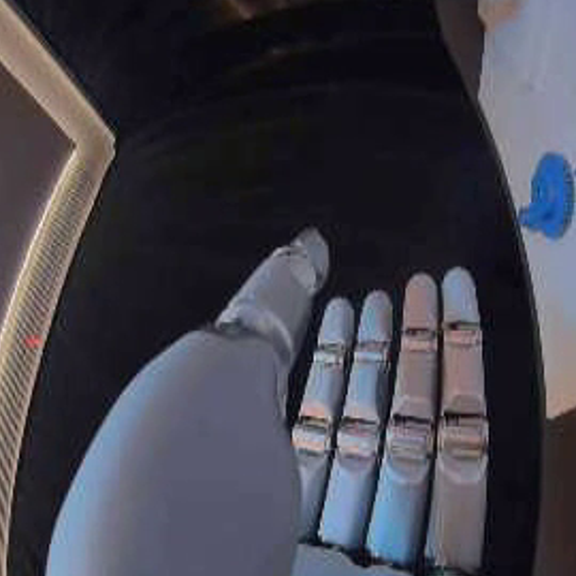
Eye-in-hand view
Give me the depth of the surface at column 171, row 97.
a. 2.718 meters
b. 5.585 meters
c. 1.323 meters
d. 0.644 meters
c
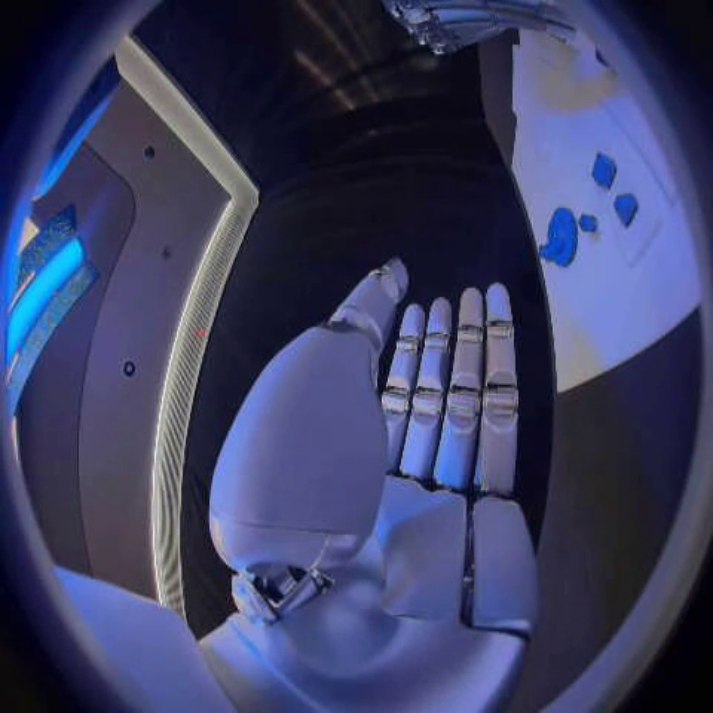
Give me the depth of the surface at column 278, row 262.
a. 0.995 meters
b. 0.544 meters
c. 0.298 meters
a
